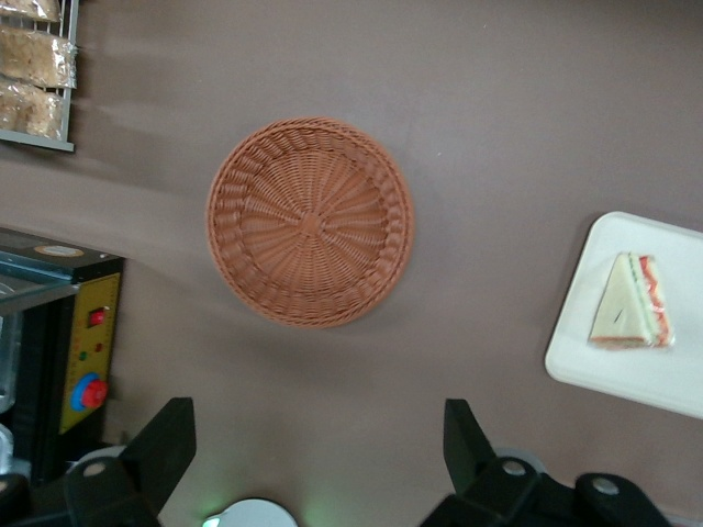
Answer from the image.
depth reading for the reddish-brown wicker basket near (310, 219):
25 inches.
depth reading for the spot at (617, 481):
4 inches.
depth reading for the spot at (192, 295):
27 inches.
